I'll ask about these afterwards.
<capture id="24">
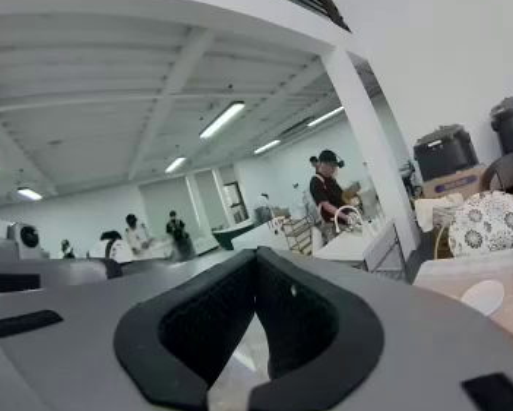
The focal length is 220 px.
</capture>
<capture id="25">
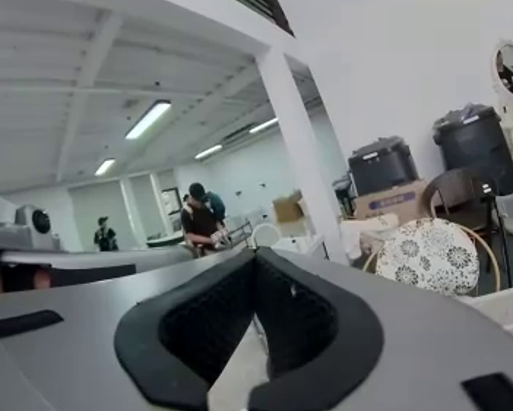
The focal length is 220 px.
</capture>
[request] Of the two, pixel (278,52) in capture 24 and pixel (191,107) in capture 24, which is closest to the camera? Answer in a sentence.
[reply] Pixel (278,52) in capture 24 is closer to the camera.
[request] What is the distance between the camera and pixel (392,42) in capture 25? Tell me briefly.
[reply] 1.79 m, roughly.
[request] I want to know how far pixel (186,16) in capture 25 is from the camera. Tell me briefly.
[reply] About 1.07 m from the camera.
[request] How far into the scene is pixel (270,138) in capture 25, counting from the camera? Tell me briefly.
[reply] Maybe 5.14 m.
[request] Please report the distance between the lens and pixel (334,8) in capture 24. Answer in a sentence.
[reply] Its depth is about 2.44 m.
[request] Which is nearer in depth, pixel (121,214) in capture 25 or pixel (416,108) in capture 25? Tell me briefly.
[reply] Pixel (416,108) in capture 25, it seems.
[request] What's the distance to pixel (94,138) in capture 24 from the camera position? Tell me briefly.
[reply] Estimated at 2.62 m.
